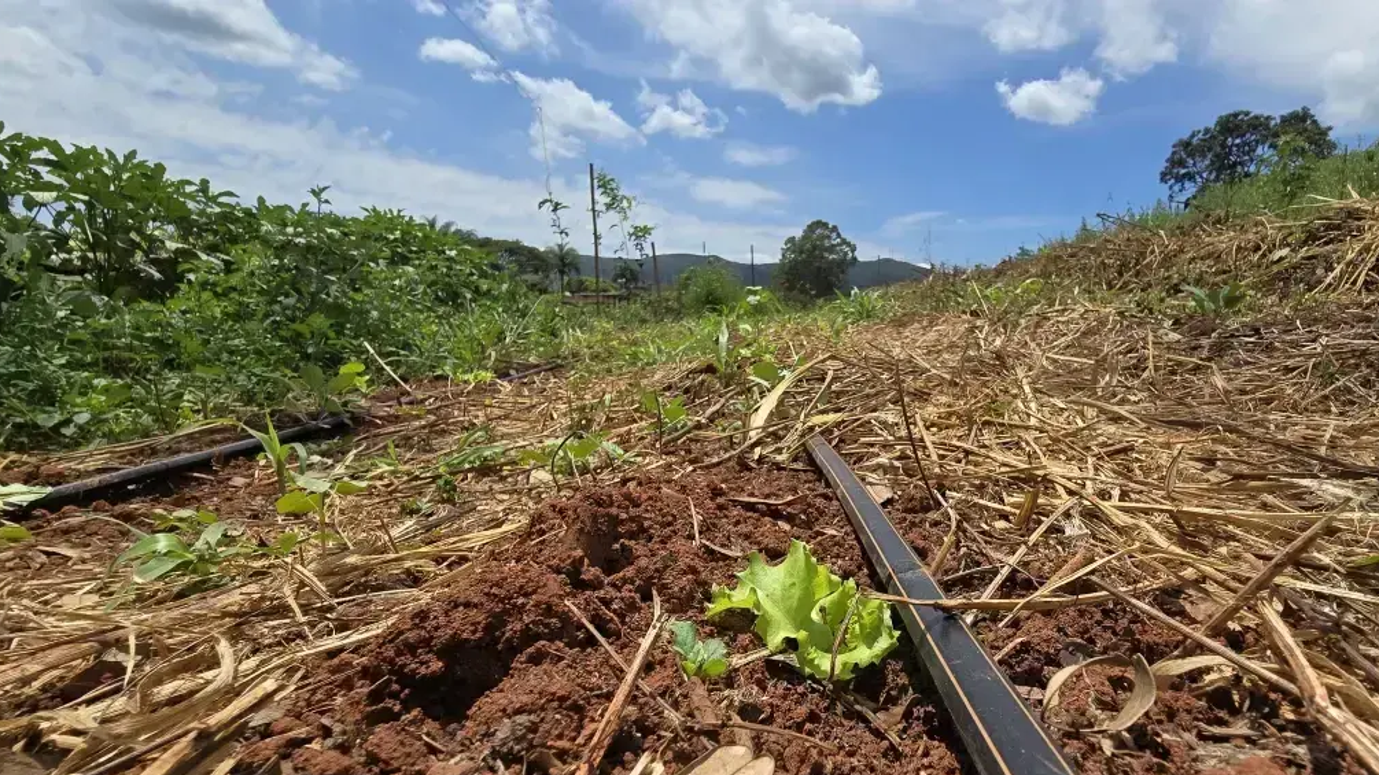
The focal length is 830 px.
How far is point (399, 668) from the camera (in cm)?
36.0
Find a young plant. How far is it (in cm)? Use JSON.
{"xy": [810, 615], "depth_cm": 39.6}
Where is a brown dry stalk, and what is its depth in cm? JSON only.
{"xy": [620, 694], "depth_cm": 35.0}
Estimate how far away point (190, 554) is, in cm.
47.0
